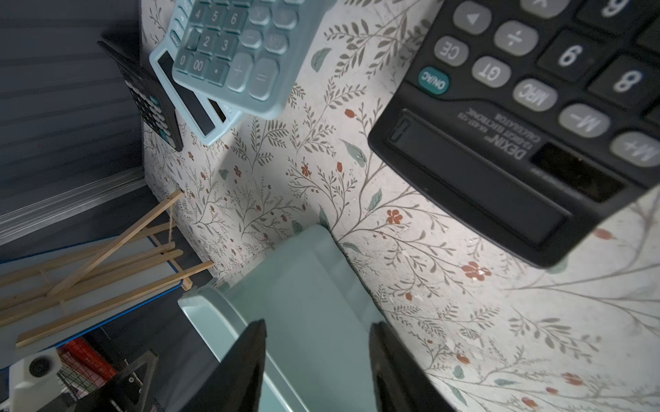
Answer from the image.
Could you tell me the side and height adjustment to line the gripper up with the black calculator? 10.2 cm right and 6.0 cm up should do it.
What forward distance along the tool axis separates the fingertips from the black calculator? 5.8 cm from the fingertips.
